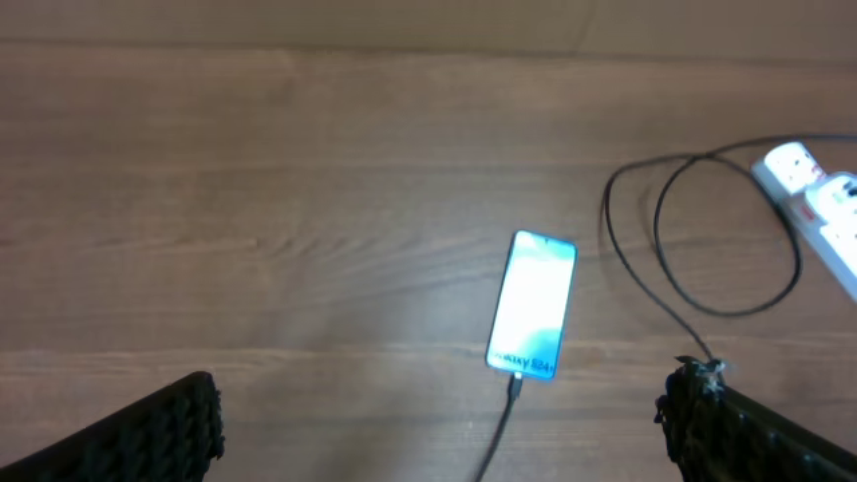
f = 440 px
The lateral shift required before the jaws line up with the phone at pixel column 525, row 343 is 10.4 cm right.
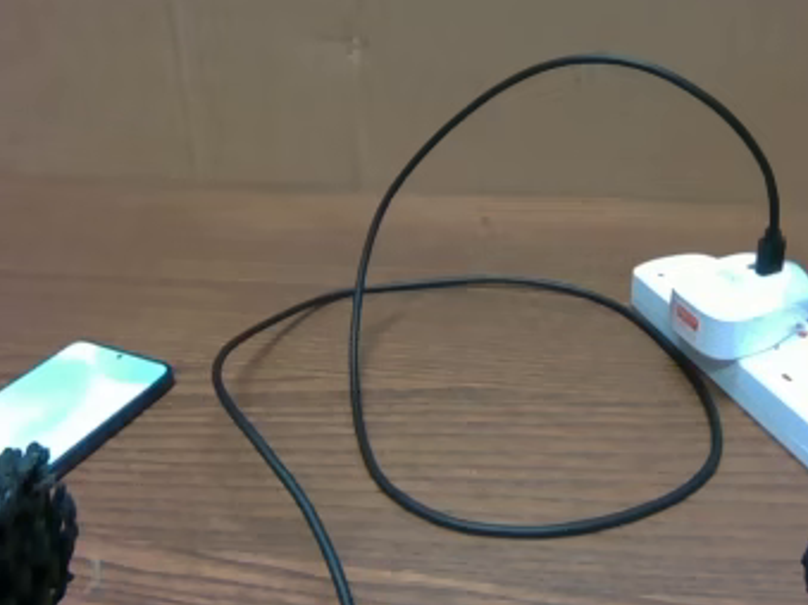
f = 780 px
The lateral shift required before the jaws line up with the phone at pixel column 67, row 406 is 20.0 cm left.
